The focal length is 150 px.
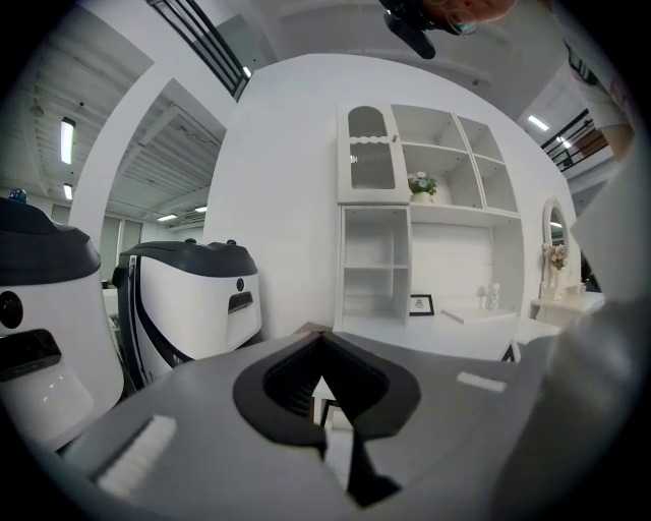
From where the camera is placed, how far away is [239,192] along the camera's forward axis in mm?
1031

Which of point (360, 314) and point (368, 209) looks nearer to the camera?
point (368, 209)

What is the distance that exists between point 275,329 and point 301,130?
4.663 ft

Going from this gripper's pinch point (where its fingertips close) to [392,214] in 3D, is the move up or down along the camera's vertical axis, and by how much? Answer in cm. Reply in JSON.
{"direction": "up", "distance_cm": 25.3}

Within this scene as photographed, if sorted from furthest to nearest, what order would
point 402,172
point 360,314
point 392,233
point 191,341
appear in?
point 392,233
point 360,314
point 402,172
point 191,341

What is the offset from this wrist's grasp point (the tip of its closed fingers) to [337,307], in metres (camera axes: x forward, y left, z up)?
(0.491, -0.048, -0.145)

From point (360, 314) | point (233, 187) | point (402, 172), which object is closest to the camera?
point (402, 172)

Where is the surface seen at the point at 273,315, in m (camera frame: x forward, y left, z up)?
(0.924, 0.320, -0.367)

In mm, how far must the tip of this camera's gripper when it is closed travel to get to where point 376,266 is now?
524

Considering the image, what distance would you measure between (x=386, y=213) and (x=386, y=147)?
311 millimetres

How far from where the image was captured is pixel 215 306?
0.438 meters

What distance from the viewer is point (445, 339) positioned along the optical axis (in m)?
0.413

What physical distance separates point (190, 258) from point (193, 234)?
17.333 ft

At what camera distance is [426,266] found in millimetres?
770

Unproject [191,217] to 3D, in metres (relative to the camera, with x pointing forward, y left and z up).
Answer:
(3.624, 3.854, 1.217)

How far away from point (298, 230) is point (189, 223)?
508.3cm

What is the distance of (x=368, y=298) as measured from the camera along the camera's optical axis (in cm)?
81.3

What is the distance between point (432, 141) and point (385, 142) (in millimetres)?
573

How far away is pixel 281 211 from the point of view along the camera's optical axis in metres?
0.941

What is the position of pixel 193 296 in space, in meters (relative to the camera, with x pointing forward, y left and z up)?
(0.384, 0.398, -0.117)

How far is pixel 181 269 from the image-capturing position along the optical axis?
37.4 centimetres

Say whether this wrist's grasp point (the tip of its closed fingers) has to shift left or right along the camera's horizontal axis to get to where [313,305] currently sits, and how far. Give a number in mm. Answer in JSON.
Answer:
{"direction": "left", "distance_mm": 63}

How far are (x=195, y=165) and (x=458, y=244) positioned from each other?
11.334 ft

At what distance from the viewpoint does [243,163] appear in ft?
3.431

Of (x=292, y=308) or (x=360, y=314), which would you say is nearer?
(x=360, y=314)

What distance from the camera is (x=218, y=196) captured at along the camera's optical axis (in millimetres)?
1088

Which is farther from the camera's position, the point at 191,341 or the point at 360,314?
the point at 360,314
